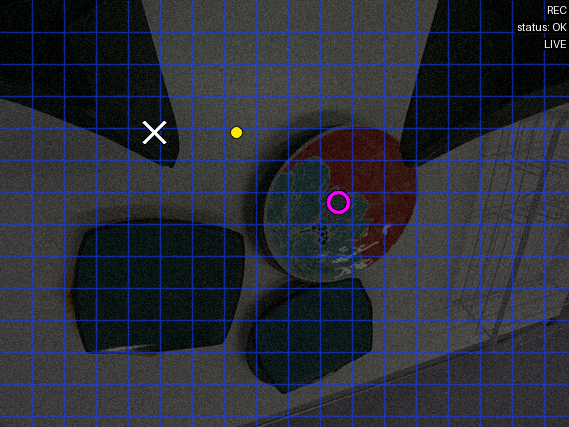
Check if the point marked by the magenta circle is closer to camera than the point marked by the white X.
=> no
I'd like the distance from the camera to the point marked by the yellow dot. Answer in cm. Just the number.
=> 42.3
